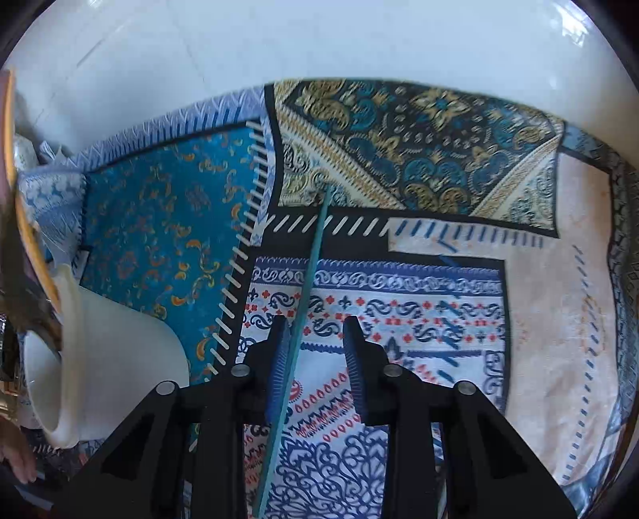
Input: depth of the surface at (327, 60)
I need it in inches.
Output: Looks like 4.9 in.
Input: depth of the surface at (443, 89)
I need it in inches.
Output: Looks like 4.7 in.
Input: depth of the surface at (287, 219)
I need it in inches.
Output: Looks like 6.7 in.
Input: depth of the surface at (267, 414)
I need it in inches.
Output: Looks like 2.6 in.
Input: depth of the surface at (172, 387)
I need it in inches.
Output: Looks like 2.5 in.
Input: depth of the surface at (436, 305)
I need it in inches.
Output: Looks like 5.2 in.
